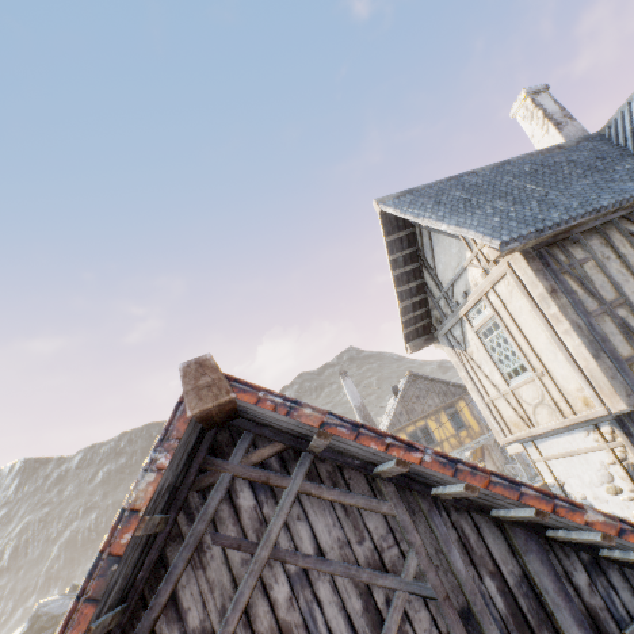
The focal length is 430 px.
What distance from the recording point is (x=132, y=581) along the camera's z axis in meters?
2.68

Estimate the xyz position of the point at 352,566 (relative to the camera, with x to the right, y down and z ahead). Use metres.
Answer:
(0.25, 1.69, 2.90)

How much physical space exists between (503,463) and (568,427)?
21.8m

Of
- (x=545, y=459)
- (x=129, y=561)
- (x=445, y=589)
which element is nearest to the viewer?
(x=129, y=561)

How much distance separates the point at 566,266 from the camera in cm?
715

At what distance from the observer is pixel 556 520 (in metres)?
2.71

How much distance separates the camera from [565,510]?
2.55 metres

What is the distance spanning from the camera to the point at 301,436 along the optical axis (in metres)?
3.08

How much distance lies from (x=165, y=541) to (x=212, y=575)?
0.37m

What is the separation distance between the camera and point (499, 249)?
266 inches

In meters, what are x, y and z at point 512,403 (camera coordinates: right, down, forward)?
(4.18, 1.83, 8.92)

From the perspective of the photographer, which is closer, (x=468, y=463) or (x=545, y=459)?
(x=468, y=463)

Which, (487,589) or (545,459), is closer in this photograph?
(487,589)

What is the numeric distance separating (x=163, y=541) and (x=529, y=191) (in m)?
9.15

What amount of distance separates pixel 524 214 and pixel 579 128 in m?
7.03

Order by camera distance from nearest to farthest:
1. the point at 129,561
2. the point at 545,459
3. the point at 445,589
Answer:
1. the point at 129,561
2. the point at 445,589
3. the point at 545,459

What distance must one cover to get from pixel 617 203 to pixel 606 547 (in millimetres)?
6452

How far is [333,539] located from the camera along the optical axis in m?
2.98

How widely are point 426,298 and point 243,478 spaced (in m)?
8.65

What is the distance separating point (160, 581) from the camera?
2.80 metres

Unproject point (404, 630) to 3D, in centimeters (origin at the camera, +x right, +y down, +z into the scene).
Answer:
(58, 206, 280)

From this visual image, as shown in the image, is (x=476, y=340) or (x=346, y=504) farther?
(x=476, y=340)

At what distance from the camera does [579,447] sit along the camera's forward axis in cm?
781
